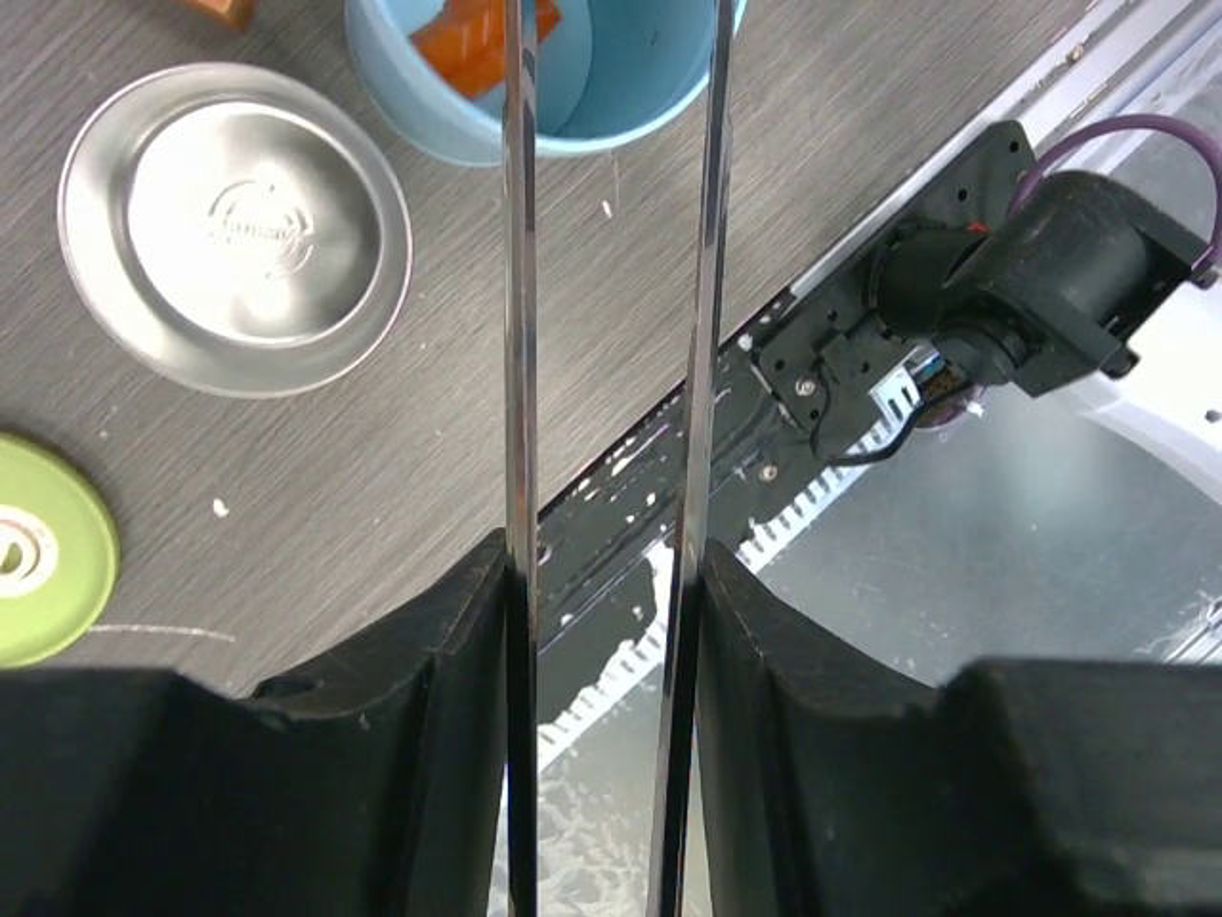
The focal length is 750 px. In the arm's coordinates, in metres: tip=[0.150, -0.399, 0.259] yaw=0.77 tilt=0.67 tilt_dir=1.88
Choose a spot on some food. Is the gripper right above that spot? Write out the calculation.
Food: at (461, 42)
Going straight down, the gripper lands at: (443, 359)
Gap right in the picture ≈ 0.009 m
Gap up in the picture ≈ 0.133 m
Picture right, in the arm's axes = (cos(yaw), sin(yaw)) = (cos(0.77), sin(0.77)) = (0.718, 0.696)
Picture up, in the arm's axes = (-sin(yaw), cos(yaw)) = (-0.696, 0.718)
Move = gap right · picture right + gap up · picture up = 0.009 · (0.718, 0.696) + 0.133 · (-0.696, 0.718) = (-0.086, 0.102) m
Target = tip + move = (0.150, -0.399) + (-0.086, 0.102) = (0.064, -0.297) m
Length of the move = √((-0.086)² + 0.102²) = 0.133 m
Lined up (within 0.02 m)? 0.133 ≥ 0.02, so no
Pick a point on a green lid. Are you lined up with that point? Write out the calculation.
Green lid: at (58, 526)
Going straight down, the gripper lands at: (443, 359)
Gap right in the picture ≈ -0.170 m
Gap up in the picture ≈ -0.065 m
Picture right, in the arm's axes = (cos(yaw), sin(yaw)) = (cos(0.77), sin(0.77)) = (0.718, 0.696)
Picture up, in the arm's axes = (-sin(yaw), cos(yaw)) = (-0.696, 0.718)
Move = gap right · picture right + gap up · picture up = -0.170 · (0.718, 0.696) + (-0.065) · (-0.696, 0.718) = (-0.077, -0.165) m
Target = tip + move = (0.150, -0.399) + (-0.077, -0.165) = (0.073, -0.564) m
Length of the move = √((-0.077)² + (-0.165)²) = 0.182 m
Lined up (within 0.02 m)? 0.182 ≥ 0.02, so no
